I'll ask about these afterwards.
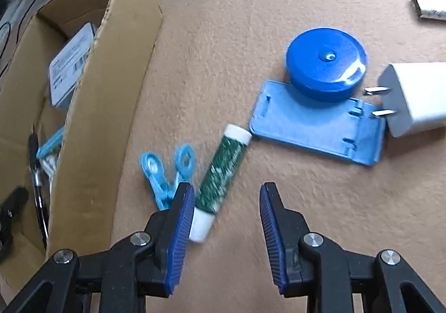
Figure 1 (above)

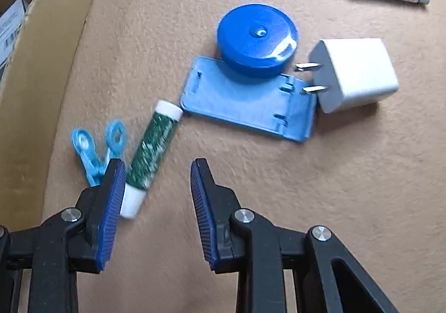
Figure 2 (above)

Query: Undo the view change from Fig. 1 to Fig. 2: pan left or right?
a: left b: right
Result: a
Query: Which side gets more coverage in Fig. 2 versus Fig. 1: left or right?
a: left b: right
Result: b
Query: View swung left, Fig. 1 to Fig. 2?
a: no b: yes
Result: a
